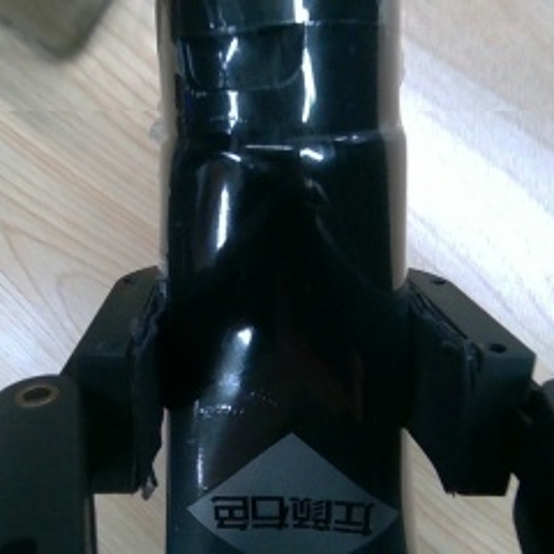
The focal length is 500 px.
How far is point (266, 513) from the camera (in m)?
0.078
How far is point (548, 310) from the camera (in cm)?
15.9
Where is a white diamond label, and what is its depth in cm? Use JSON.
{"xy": [287, 506], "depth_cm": 7.8}
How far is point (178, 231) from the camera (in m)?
0.081
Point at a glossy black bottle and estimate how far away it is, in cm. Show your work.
Location: (287, 398)
Edge pixels: (170, 278), (403, 275)
Size in pixels = sqrt((403 - 170)**2 + (278 - 275)**2) = 233 px
Physical size ~ 3.8 cm
Depth = focal length * physical size / size in pixels = 500 * 3.8 / 233 = 8.2 cm
